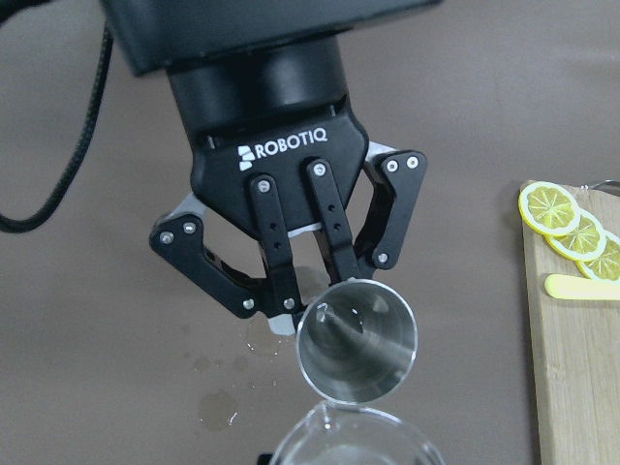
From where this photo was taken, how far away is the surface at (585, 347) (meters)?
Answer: 0.387 m
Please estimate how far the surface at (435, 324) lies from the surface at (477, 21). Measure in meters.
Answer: 0.376 m
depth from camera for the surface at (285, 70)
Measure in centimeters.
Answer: 17.3 cm
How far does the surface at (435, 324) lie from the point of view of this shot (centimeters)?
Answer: 39.7 cm
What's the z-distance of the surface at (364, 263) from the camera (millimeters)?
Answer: 229 mm
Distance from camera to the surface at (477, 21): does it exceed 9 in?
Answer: Yep
